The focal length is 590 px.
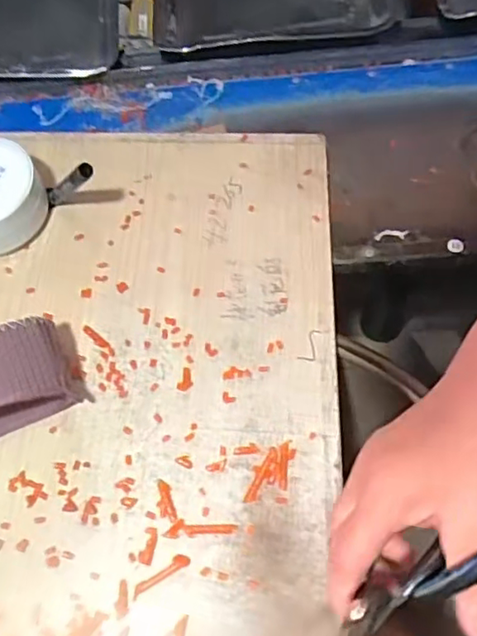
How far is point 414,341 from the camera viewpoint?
1205 millimetres

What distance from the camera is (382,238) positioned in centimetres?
58.0

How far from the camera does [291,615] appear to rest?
430mm

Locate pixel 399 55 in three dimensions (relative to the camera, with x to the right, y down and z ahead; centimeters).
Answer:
(18.4, -30.1, 68.8)

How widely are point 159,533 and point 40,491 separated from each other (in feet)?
0.332

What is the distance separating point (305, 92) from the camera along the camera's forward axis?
0.670m

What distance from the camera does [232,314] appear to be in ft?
1.728

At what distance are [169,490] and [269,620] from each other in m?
0.117

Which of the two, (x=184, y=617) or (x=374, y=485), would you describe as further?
(x=184, y=617)

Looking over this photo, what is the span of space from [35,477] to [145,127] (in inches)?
15.58

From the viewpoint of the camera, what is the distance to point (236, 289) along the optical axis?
0.538 meters

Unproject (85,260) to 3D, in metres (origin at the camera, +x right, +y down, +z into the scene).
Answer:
(-0.145, -0.054, 0.546)

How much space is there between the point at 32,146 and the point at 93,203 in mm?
100

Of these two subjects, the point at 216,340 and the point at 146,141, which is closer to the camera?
the point at 216,340

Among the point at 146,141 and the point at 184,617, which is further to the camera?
the point at 146,141

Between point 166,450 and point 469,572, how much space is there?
26.4 centimetres

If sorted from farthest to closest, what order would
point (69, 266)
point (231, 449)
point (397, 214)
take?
point (397, 214) > point (69, 266) > point (231, 449)

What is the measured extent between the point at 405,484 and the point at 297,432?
20.5 centimetres

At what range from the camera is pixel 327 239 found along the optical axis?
0.573 meters

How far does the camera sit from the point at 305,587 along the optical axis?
1.438 feet

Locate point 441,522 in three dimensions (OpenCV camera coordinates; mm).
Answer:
(90, 91, 272)

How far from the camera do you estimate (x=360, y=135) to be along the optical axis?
638mm

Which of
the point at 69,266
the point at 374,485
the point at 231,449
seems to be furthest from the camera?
the point at 69,266
